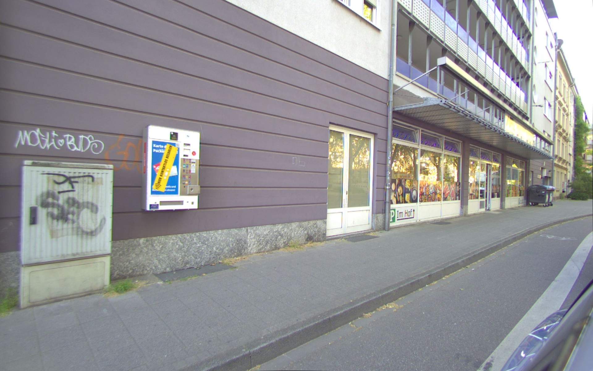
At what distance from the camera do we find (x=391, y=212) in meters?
8.41

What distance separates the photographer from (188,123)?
440 centimetres

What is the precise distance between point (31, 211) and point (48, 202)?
152 mm

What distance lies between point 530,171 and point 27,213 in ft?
87.2

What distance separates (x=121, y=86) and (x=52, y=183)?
4.54 ft

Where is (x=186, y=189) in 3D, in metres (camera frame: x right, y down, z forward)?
(-1.42, 0.10, 4.09)

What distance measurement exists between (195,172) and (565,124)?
143 feet

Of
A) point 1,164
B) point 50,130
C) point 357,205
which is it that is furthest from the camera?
point 357,205

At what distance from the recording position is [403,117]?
8.79 m

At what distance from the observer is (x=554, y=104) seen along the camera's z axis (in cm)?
2873

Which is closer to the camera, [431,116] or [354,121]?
[354,121]

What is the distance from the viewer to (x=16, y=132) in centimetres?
314

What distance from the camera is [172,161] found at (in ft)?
13.1

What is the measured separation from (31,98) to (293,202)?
13.1 ft

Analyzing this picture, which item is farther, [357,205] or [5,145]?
[357,205]

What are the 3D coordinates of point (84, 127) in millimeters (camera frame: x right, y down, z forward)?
(-2406, -602, 3539)

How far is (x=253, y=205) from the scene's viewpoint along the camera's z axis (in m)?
5.21

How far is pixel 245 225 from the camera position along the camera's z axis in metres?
5.11

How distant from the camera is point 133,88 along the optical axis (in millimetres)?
3908

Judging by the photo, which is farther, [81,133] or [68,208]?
[81,133]

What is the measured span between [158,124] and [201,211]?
131 cm

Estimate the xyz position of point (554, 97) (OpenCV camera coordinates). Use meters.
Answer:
(24.11, -7.44, 28.23)

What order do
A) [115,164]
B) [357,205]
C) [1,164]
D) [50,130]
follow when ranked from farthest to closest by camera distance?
[357,205]
[115,164]
[50,130]
[1,164]
